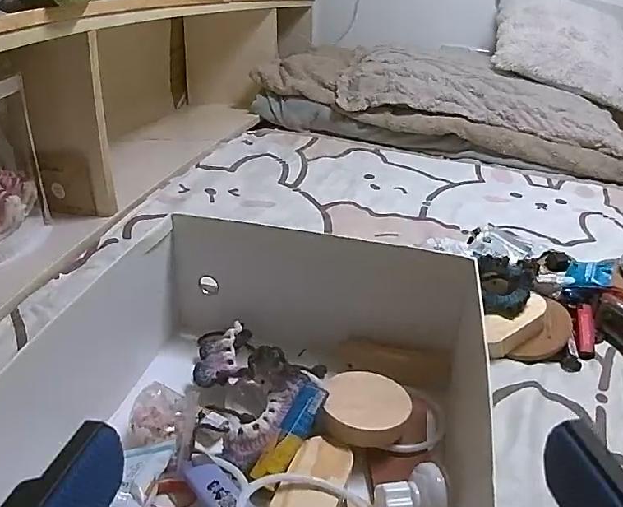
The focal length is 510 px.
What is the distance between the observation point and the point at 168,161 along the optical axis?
0.83 metres

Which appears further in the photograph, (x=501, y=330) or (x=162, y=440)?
(x=501, y=330)

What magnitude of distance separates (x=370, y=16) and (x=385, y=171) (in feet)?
2.35

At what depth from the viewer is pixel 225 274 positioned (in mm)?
441

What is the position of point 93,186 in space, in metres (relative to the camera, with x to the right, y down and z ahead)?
(-0.287, -0.090, 0.619)

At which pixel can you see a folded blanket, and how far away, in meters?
[542,95], 1.047 meters

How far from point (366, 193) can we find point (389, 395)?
512mm

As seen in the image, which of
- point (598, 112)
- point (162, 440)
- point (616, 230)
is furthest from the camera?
point (598, 112)

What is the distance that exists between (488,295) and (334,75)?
2.521 feet

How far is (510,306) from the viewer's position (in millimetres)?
481

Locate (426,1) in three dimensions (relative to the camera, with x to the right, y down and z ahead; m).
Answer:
(0.324, -0.733, 1.309)

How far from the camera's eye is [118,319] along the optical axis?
1.179ft

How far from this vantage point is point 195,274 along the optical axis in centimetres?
44.8

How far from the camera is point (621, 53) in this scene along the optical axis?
104.8cm

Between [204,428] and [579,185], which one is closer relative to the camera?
[204,428]

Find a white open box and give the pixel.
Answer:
(477, 375)

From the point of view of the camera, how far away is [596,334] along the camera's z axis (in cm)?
49.7

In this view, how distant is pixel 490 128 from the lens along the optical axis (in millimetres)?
1006

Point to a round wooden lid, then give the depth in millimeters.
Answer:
(365,407), 340 millimeters

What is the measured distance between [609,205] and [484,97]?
1.184 feet
